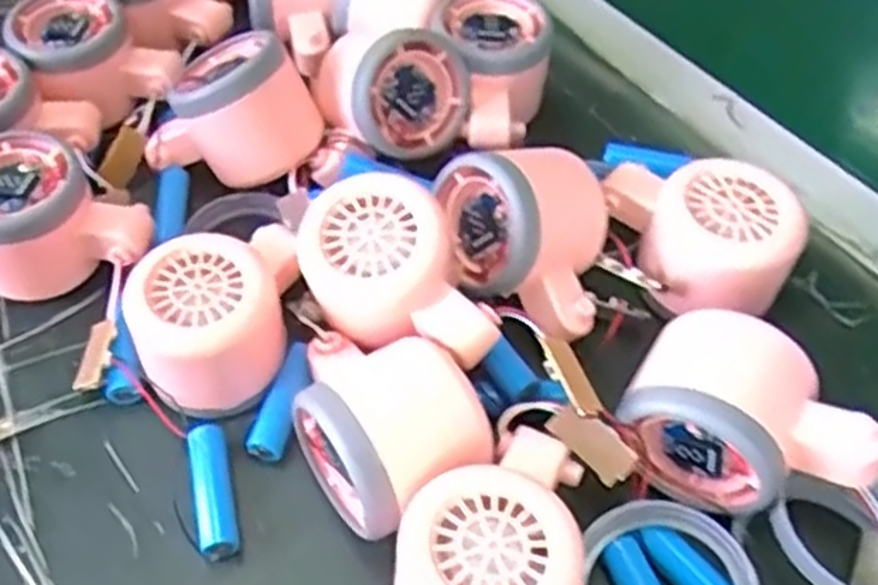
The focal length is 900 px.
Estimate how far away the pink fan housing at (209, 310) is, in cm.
36.3
